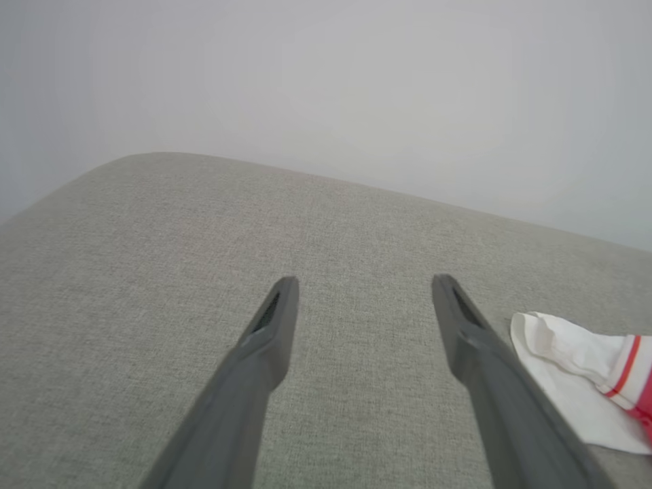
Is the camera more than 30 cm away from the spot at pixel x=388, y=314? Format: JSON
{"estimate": false}

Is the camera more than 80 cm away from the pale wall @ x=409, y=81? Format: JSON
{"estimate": false}

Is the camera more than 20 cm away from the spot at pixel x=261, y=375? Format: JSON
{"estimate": false}

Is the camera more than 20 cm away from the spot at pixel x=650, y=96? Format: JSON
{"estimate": true}

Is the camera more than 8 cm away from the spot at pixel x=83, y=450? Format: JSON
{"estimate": true}

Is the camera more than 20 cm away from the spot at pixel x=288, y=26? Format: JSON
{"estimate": true}

